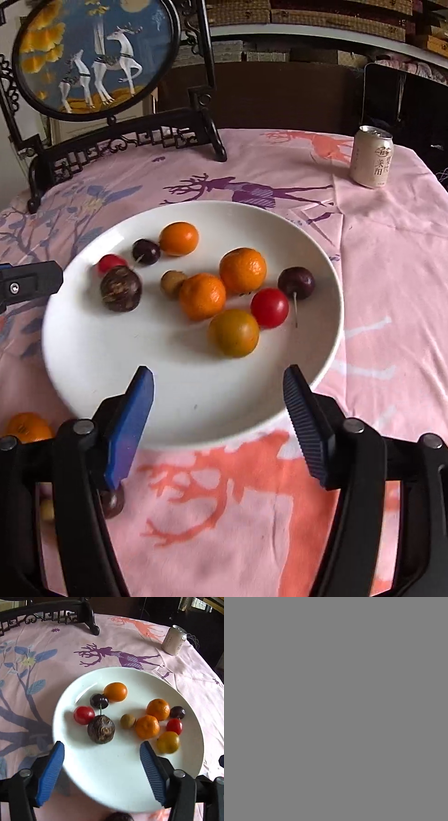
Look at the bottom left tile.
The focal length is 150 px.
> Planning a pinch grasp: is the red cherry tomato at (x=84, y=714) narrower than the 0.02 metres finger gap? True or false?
false
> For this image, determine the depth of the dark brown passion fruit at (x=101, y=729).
0.204 metres
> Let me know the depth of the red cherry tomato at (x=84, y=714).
0.217 metres
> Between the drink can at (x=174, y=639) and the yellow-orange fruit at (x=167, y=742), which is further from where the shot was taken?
the drink can
